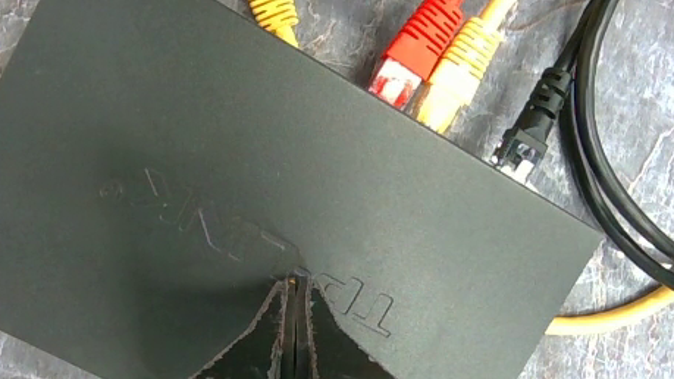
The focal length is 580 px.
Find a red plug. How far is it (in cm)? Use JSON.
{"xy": [407, 62], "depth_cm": 15.4}
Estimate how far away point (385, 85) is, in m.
0.156
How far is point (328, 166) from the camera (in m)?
0.150
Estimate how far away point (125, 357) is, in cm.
14.9
